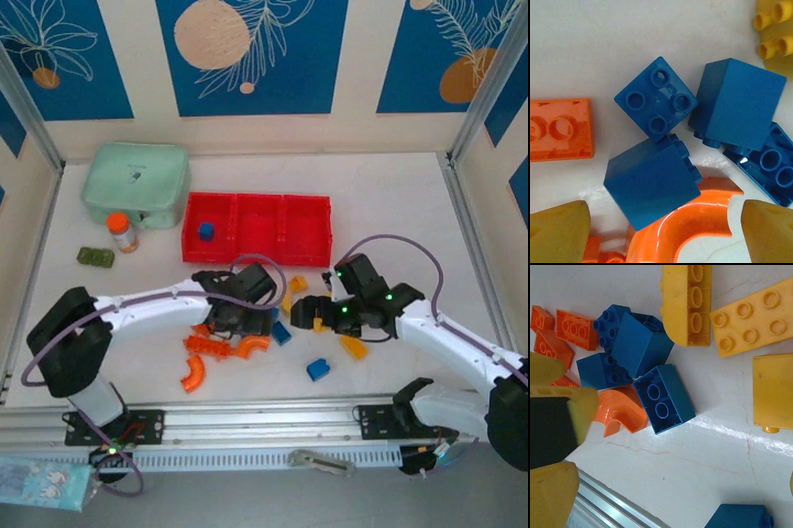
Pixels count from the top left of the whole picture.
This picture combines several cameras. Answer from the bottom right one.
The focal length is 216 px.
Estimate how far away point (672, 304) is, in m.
0.134
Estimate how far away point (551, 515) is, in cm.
7.7
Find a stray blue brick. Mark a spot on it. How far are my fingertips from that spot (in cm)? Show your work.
Where the fingertips would meet: pixel (684, 473), depth ≈ 9.4 cm
Stray blue brick: pixel (737, 518), depth ≈ 15.4 cm
Forward = object depth - fingertip depth = 15.4 - 9.4 = 6.0 cm
Right of the fingertips ≈ 3.9 cm
Down from the fingertips ≈ 5.5 cm
Total distance = √(forward² + right² + down²) = √(6.0² + 3.9² + 5.5²) = 9.0 cm
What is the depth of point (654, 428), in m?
0.174
